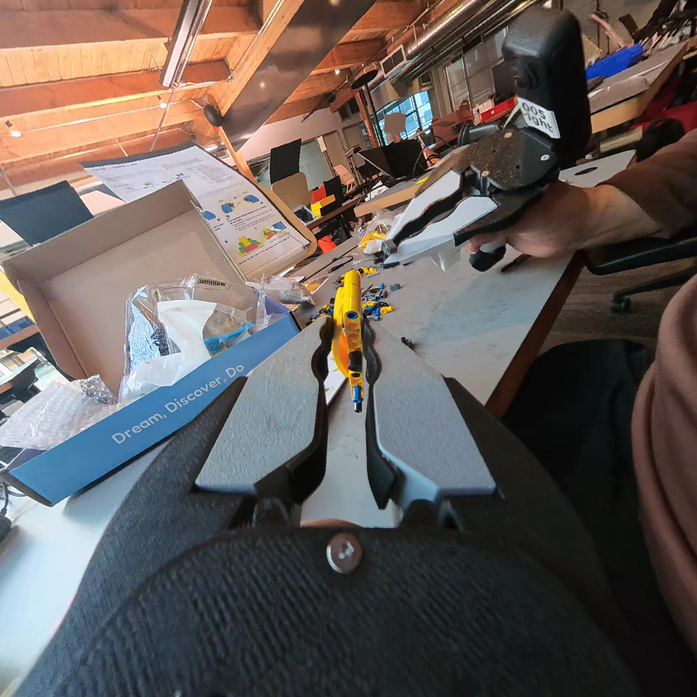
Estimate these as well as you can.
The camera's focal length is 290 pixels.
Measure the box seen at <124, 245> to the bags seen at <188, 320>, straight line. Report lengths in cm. The 3D distance between the box seen at <124, 245> and the bags seen at <188, 320> comes to 38.8 centimeters.
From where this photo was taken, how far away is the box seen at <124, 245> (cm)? The scene depth at the box seen at <124, 245> is 55.1 centimeters.
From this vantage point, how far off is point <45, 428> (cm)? Seen from the camera, point <45, 428> lies at a depth of 31.2 centimeters.
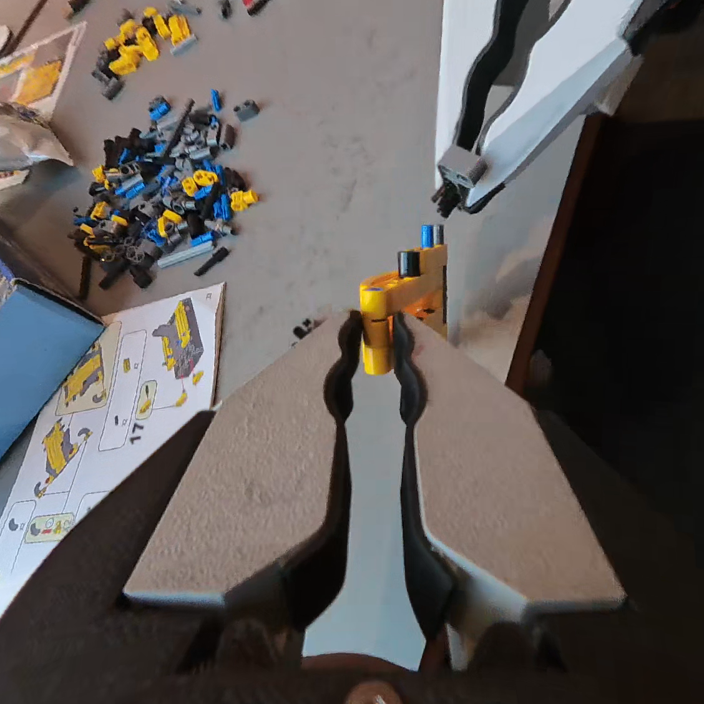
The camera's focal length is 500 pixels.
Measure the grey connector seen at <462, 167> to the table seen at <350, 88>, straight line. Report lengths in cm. The 3D distance between the grey connector seen at <462, 167> and the table seen at <350, 88> comes to 17.9 centimeters.
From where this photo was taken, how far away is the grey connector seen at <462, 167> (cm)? The scene depth at the grey connector seen at <462, 167> is 16.2 centimeters.
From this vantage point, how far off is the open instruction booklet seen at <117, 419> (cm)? Seen from the camera, the open instruction booklet seen at <117, 419> lies at a depth of 27.8 centimeters.
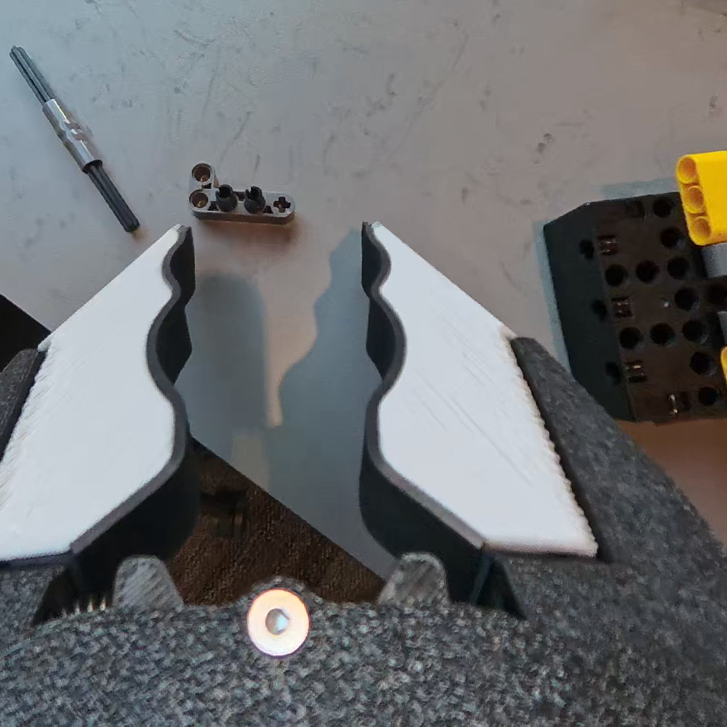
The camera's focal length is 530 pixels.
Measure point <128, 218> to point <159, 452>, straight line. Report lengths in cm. The 3D distance between point <128, 218> and point <159, 452> comes to 9.8 centimeters.
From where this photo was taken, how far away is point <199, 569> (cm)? The scene depth at point <199, 569> is 81.1 centimeters.
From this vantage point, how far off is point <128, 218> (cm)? Seen from the camera, point <128, 218> lies at a depth of 14.2 centimeters.
